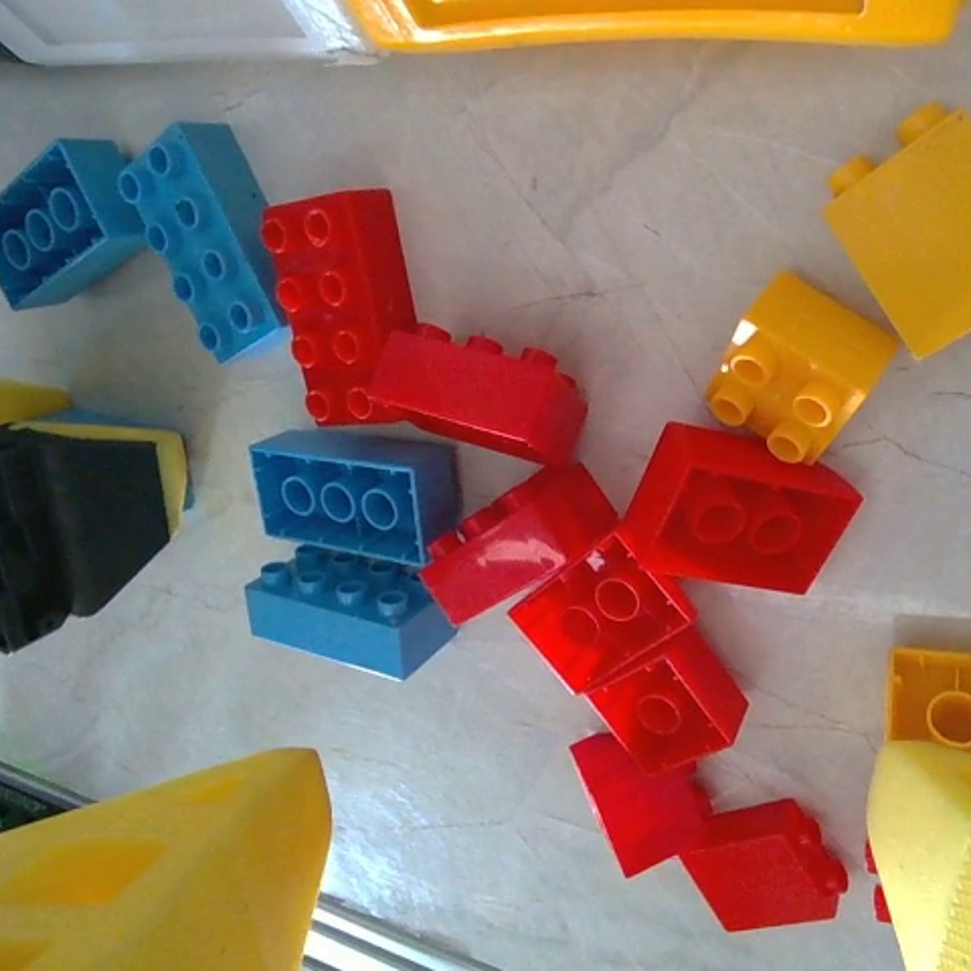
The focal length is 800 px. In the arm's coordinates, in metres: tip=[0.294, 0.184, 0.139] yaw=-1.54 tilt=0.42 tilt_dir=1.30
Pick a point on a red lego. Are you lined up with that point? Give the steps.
Red lego: at (721, 510)
Spot straight below the gripper: (776, 494)
Offset right in the image ≈ -0.012 m
Offset up in the image ≈ -0.005 m
Image right, in the arm's axes = (cos(yaw), sin(yaw)) = (cos(-1.54), sin(-1.54)) = (0.031, -1.000)
Image up, in the arm's axes = (-sin(yaw), cos(yaw)) = (1.000, 0.031)
Move = offset right × image right + offset up × image up = -0.012 × (0.031, -1.000) + (-0.005) × (1.000, 0.031) = (-0.005, 0.012) m
Goal = tip + move = (0.294, 0.184) + (-0.005, 0.012) = (0.289, 0.196) m
Length of the move = √((-0.005)² + 0.012²) = 0.013 m
Lined up (within 0.02 m)? 0.013 < 0.02, so yes
